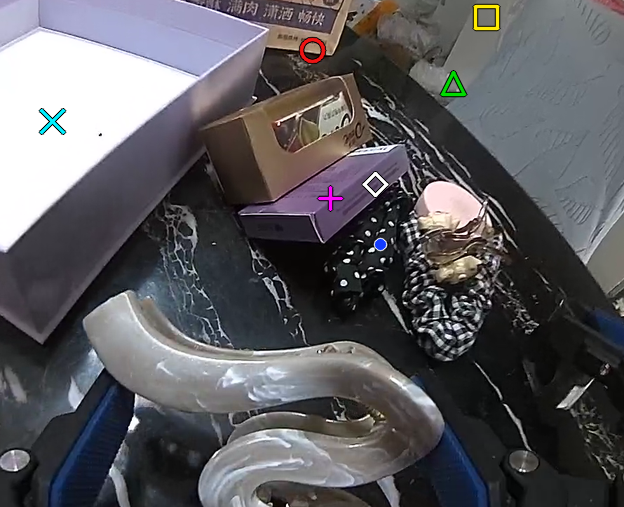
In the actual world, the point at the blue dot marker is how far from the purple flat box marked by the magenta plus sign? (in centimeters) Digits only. 3.8
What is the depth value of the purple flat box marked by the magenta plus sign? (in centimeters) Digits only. 19.1
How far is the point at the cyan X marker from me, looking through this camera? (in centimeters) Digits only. 22.2
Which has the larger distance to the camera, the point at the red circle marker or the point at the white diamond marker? point at the red circle marker
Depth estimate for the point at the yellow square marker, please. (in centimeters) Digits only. 144.1
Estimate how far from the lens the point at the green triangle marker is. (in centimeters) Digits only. 156.9
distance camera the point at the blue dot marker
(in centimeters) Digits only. 21.0
